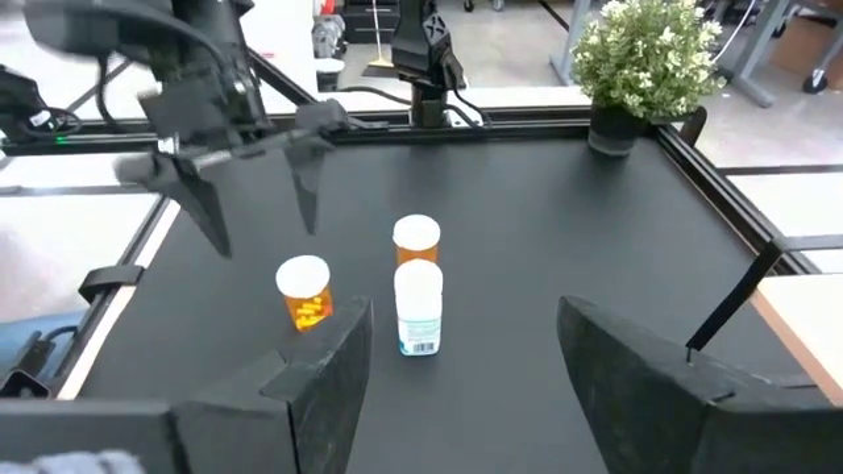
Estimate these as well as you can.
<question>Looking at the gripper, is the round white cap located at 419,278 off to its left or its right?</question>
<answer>Left.</answer>
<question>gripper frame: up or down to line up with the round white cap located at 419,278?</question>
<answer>Down.</answer>
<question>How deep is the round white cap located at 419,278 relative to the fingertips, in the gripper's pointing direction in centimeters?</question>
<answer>22.2 cm.</answer>
